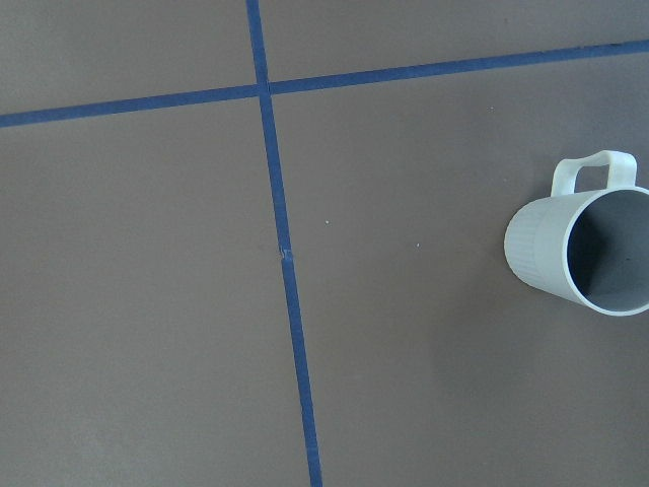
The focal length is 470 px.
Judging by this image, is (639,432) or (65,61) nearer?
(65,61)

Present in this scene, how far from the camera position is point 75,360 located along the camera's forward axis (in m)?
0.382

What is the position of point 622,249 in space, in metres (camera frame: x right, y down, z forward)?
(0.226, 0.002, 0.358)

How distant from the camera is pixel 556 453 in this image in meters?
0.405

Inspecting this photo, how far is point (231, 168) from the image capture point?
38.2cm

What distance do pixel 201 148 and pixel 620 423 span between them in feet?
1.394

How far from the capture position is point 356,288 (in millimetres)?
391

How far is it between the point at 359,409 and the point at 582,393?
192 millimetres

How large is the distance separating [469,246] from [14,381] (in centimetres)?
38.8

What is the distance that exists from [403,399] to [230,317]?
0.160 metres

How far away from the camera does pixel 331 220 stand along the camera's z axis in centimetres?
38.7

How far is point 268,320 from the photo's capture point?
1.274 feet

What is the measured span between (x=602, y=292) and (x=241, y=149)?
0.302 metres

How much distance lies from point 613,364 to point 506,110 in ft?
0.774

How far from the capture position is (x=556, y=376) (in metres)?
0.402

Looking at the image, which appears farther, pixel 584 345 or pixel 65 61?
pixel 584 345

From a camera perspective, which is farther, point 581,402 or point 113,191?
point 581,402

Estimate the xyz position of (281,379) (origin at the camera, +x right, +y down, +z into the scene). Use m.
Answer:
(-0.036, 0.111, 0.391)

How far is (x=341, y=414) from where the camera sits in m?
0.395

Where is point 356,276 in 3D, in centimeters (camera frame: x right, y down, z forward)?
(2.6, 2.5, 39.0)

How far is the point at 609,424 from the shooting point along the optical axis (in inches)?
15.98
